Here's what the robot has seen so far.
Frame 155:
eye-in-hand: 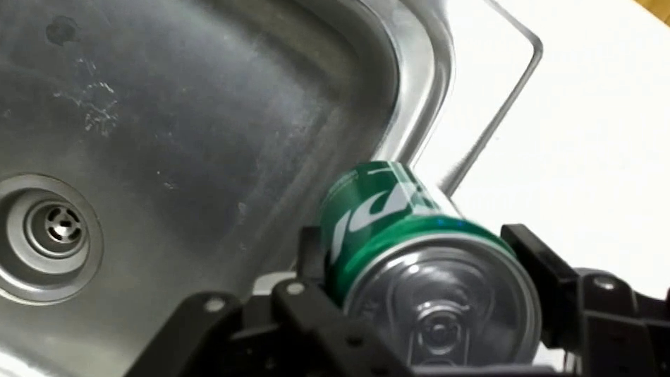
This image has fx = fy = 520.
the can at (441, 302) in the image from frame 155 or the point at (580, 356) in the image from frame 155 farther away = The can at (441, 302) in the image from frame 155
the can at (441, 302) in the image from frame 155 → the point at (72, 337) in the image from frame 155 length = 41.0 cm
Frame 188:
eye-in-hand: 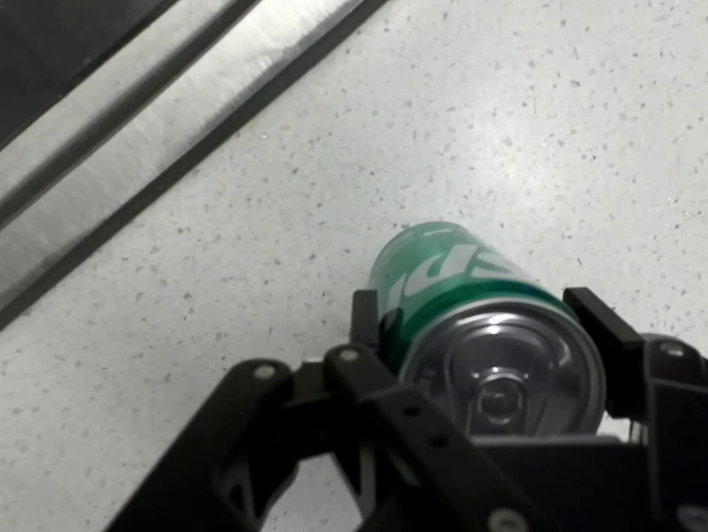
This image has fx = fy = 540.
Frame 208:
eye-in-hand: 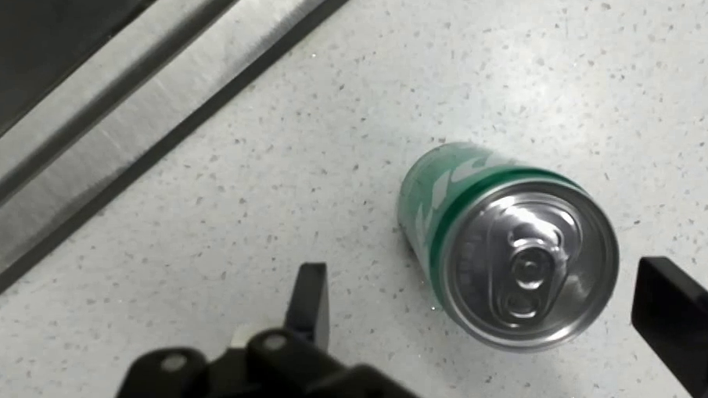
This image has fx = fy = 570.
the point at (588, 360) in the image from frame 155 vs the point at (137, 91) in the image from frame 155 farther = The point at (137, 91) in the image from frame 155
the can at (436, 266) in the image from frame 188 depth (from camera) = 16.1 cm
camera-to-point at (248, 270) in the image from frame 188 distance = 23.7 cm
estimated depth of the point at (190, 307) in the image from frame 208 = 28.0 cm
